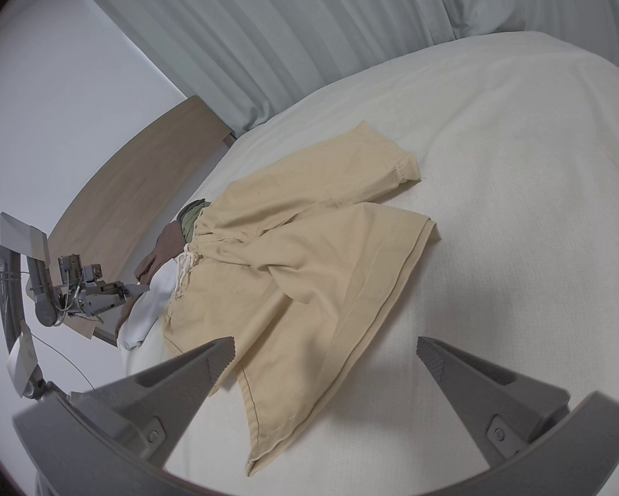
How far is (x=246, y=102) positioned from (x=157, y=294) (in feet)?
4.024

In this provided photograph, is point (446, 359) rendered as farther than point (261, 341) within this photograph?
No

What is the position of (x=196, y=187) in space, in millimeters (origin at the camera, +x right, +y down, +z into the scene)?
(-679, -355, 1060)

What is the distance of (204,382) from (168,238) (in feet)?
2.026

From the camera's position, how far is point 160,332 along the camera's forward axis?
332mm

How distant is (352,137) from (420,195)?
0.594ft

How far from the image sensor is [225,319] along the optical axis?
21.3cm

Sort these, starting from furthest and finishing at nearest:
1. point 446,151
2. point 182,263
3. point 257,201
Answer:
point 182,263 > point 257,201 > point 446,151

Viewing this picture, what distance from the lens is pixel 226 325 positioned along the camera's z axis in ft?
0.676

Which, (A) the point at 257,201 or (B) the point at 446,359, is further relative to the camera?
(A) the point at 257,201

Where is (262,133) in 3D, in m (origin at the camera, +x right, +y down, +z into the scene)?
(-0.236, -0.551, 0.861)

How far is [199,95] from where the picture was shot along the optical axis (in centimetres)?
100.4

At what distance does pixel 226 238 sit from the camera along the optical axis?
30.4cm

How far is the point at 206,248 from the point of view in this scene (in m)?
0.332

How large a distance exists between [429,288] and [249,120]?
1.440 m

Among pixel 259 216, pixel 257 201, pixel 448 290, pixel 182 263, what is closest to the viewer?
pixel 448 290

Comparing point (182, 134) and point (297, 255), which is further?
point (182, 134)

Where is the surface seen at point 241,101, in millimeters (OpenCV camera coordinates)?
(-452, -931, 1049)

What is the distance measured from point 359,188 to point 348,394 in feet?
0.562

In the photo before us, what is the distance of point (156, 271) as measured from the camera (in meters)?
0.444

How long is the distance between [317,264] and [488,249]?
5.27 inches

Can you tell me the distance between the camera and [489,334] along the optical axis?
0.080m

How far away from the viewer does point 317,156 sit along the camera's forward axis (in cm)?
28.1
